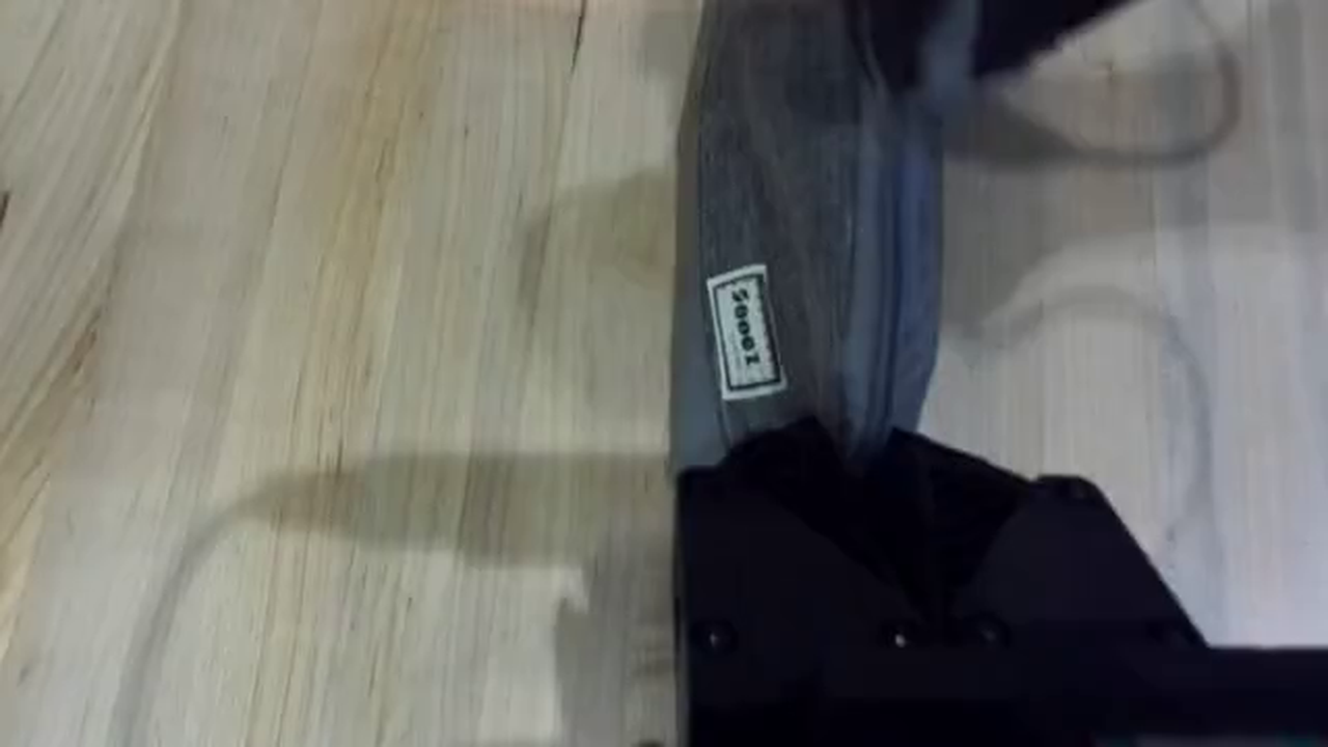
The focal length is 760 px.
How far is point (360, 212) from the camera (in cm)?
25.6
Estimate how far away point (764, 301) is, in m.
0.208
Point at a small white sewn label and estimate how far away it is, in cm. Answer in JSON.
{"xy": [754, 380], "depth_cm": 21.0}
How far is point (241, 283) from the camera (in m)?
0.247
